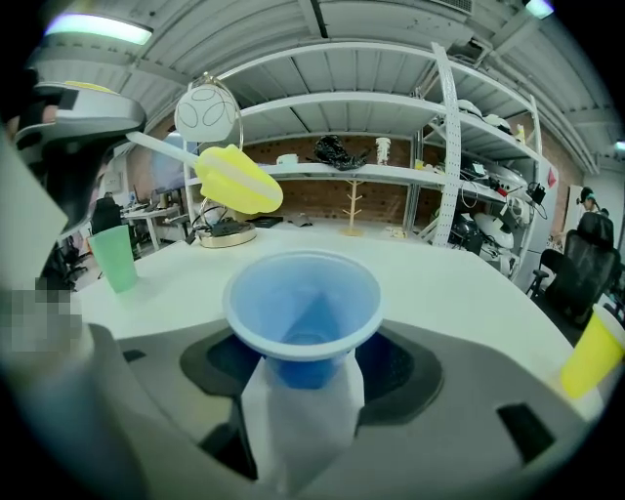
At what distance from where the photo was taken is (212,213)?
4.183ft

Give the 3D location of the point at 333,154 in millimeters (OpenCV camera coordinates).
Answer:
(127, -515, 753)

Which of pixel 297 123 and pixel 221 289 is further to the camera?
pixel 297 123

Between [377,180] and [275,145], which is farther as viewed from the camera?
[275,145]

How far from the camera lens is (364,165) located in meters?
0.74

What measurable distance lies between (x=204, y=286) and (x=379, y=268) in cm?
27.4

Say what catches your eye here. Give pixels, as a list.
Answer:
- blue cup (304, 306)

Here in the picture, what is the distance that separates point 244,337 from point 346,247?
298mm

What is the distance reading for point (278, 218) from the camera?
1314 mm

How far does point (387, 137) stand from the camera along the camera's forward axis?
1116 mm

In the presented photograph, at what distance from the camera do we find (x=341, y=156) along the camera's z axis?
74.3 centimetres

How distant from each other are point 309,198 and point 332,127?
742 millimetres

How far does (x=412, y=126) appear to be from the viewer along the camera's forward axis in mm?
823

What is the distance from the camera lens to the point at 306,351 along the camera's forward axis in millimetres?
51

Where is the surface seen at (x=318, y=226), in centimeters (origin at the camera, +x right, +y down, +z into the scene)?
(6.4, -16.0, 117.9)

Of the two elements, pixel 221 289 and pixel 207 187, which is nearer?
pixel 207 187

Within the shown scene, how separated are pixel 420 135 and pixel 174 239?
12.461ft

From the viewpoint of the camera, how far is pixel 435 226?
0.85m
